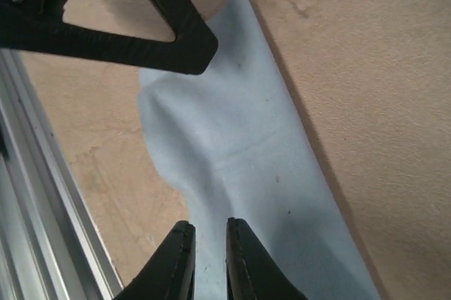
Camera distance of the light-blue cloth seen at (227,141), in cm? Number only.
13.4
Report the horizontal and vertical correction that brings the gripper in line with the light-blue cloth seen at (227,141). Use cm.
0.7 to the right and 0.9 up
